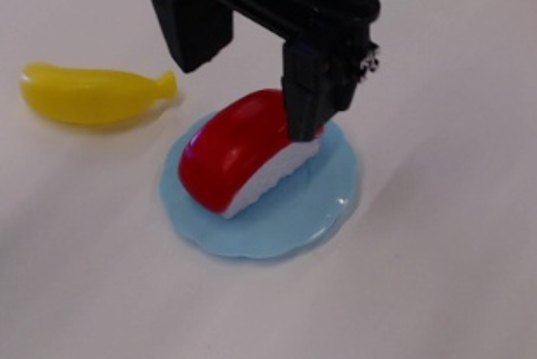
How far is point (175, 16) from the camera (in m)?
0.37
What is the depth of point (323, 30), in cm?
33.7
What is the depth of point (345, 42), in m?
0.34
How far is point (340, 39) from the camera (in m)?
0.34
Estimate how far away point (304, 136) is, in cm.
36.7
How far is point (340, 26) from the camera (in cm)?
33.5
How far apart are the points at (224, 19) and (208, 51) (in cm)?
1.3
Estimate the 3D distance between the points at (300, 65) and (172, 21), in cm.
6.3
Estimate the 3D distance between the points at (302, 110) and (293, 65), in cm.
2.1
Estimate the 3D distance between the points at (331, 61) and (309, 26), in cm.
1.4
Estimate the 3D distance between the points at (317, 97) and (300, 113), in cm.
1.4
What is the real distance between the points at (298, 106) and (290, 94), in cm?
0.5
